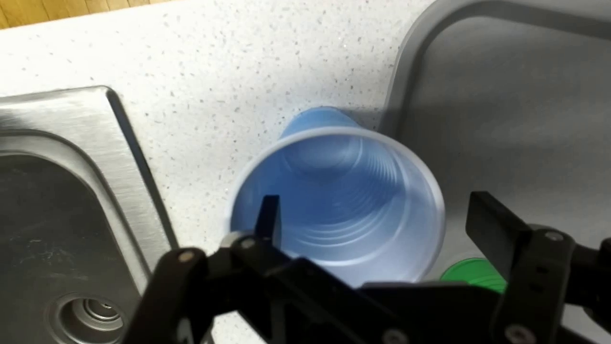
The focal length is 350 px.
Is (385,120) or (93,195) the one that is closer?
(385,120)

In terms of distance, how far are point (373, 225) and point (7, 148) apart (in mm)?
259

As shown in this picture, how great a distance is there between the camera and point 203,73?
9.10 inches

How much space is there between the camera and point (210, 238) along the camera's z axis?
282 millimetres

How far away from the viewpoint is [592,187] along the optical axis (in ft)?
0.89

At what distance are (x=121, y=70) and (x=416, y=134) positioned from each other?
206 mm

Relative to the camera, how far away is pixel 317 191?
24.8cm

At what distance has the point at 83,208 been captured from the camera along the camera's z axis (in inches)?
10.90

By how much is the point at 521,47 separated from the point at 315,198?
0.17m

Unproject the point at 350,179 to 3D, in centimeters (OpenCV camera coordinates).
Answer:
(3.0, 0.8, 24.9)

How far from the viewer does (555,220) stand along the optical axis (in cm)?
28.3

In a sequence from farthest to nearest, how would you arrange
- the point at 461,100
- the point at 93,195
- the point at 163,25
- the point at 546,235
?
1. the point at 93,195
2. the point at 461,100
3. the point at 163,25
4. the point at 546,235

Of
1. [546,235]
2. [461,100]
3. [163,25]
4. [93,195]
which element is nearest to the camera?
[546,235]

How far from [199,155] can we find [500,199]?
233 millimetres

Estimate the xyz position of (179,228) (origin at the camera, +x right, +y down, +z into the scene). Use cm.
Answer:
(-10.3, 4.8, 27.7)

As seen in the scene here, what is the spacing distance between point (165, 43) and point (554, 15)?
0.24 meters

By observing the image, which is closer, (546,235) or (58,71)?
(546,235)

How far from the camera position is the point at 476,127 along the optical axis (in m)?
0.25

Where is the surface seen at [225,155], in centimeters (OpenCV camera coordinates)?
(-6.1, -0.9, 25.4)

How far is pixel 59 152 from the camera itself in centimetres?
24.8

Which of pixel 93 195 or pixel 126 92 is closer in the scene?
pixel 126 92

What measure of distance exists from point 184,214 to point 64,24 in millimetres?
147

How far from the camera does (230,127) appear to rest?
246 mm
